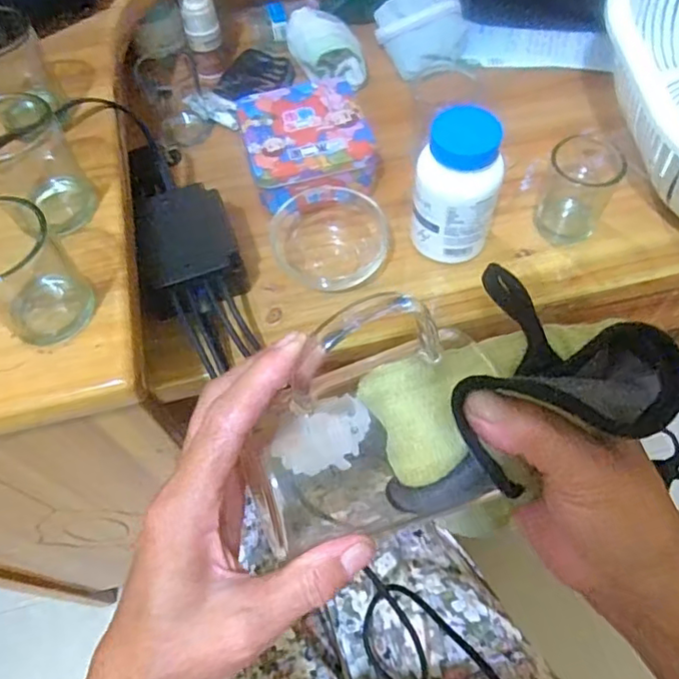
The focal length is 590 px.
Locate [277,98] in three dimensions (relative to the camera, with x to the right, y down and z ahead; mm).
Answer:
(-52, -202, 491)

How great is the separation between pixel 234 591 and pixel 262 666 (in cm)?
30.3

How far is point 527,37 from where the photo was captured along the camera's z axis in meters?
0.595

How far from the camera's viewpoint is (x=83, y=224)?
37.4cm

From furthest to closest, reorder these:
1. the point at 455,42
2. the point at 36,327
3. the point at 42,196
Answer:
the point at 455,42
the point at 42,196
the point at 36,327

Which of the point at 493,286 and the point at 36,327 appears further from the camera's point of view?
the point at 36,327

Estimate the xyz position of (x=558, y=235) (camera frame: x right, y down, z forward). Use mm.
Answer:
(177, -84, 474)

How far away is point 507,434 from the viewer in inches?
9.15

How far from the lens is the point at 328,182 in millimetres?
471

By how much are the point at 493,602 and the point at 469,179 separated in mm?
363

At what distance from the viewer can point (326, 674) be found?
0.515 meters

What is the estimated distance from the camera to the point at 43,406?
12.49 inches

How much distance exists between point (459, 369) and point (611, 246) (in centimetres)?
27.0

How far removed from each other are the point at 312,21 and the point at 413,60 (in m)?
0.101

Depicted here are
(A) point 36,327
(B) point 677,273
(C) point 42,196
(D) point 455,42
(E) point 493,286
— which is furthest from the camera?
(D) point 455,42

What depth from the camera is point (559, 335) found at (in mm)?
262

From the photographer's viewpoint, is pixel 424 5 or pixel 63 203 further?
pixel 424 5

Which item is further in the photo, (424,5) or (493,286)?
(424,5)

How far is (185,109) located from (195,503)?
437 mm

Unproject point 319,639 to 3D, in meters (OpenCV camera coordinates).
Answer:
(-0.018, 0.274, 0.535)

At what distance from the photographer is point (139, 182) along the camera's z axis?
1.585 feet

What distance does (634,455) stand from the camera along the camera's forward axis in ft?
0.803

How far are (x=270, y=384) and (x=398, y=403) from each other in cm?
5.9
